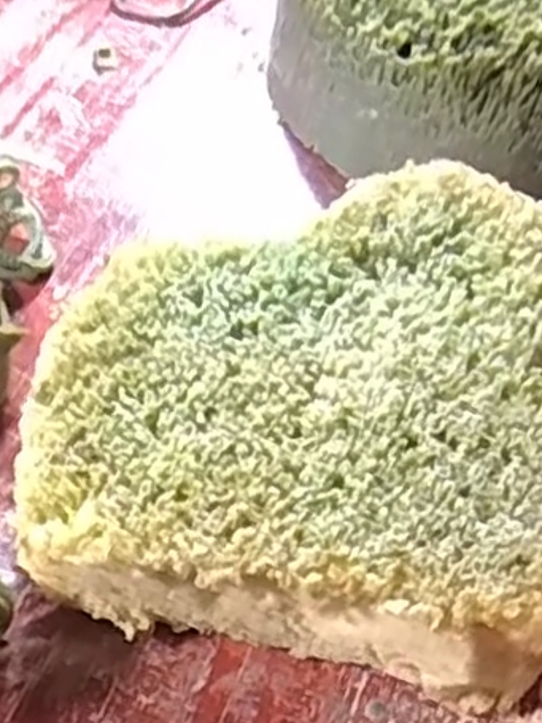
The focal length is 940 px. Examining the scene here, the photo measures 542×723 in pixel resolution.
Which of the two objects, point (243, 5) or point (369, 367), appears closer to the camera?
point (369, 367)

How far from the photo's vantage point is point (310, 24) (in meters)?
0.246

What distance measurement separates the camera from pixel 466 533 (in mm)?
147

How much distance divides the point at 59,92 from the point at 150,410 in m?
0.145

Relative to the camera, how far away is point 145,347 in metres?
0.172

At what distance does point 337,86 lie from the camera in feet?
0.801

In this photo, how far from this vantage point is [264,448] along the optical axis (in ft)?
0.520

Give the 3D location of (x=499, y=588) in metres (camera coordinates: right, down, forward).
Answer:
(0.036, 0.036, 0.141)

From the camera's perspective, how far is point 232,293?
0.586 ft

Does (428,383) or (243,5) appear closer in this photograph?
(428,383)

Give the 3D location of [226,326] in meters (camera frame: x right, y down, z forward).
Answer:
(-0.008, -0.006, 0.174)

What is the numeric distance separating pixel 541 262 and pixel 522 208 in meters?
0.013

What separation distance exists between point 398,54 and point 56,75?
4.14 inches

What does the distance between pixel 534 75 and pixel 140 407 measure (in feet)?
0.412

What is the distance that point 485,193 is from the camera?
0.634 ft

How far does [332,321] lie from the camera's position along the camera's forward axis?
175mm

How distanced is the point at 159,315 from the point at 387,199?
0.052m

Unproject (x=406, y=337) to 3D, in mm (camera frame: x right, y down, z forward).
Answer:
(25, -4, 172)

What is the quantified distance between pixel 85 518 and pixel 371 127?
0.444 ft

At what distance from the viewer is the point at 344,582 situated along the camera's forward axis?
144mm
